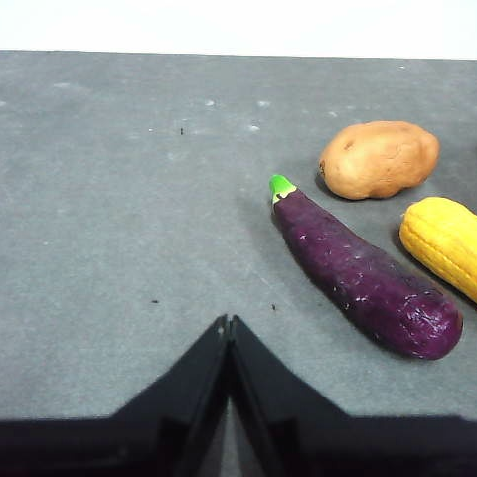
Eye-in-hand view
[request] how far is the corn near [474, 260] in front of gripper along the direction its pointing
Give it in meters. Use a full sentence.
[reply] For the fingertips to be even with the corn near [474, 260], the arm must advance 0.130m.
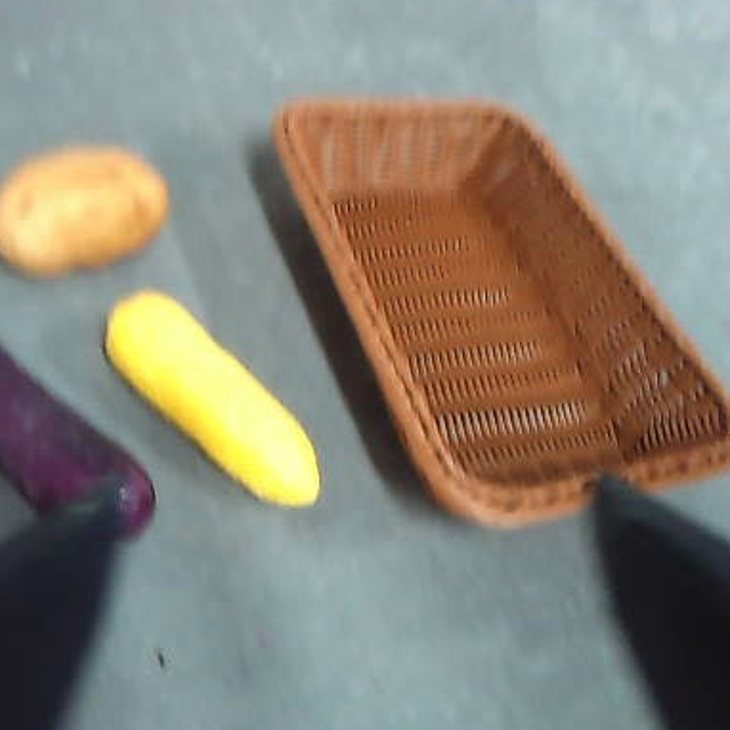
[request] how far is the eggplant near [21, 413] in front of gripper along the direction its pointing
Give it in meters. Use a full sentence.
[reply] For the fingertips to be even with the eggplant near [21, 413], the arm must advance 0.219m.
